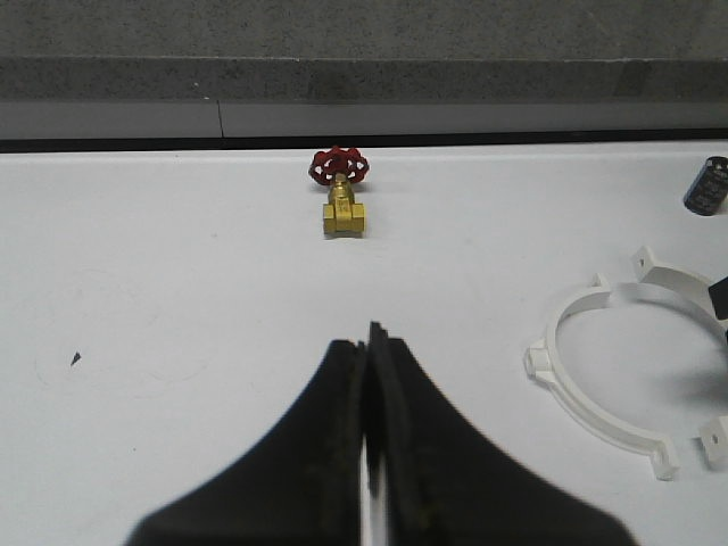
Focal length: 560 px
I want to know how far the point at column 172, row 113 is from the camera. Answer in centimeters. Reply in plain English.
51.7 cm from the camera.
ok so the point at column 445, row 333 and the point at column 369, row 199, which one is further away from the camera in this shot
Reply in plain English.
I'd go with the point at column 369, row 199.
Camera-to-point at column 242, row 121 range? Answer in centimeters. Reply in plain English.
The point at column 242, row 121 sits about 53.2 cm away.
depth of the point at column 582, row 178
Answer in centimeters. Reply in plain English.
Roughly 53.5 cm.
